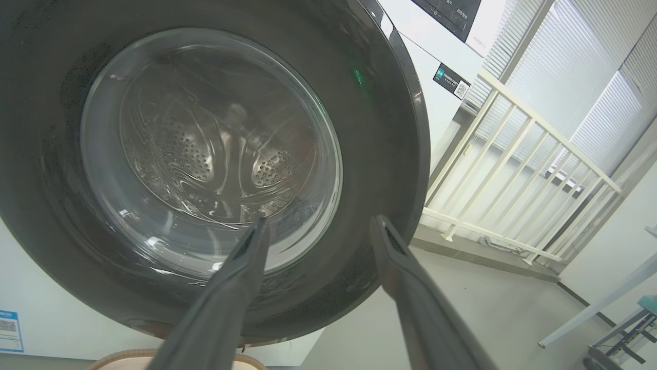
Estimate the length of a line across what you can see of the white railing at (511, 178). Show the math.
Real span ~ 85.9 cm
Edge pixels: (464, 235), (554, 128)
Span in pixels = sqrt((554 - 464)**2 + (235 - 128)**2) = 140 px
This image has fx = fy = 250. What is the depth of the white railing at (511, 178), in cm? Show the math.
Depth = focal length * real span / span in pixels = 250 * 85.9 / 140 = 153.4 cm
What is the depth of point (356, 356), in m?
0.718
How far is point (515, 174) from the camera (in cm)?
154.8
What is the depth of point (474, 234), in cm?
177.2
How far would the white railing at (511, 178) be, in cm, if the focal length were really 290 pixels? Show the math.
Depth = focal length * real span / span in pixels = 290 * 85.9 / 140 = 177.9 cm
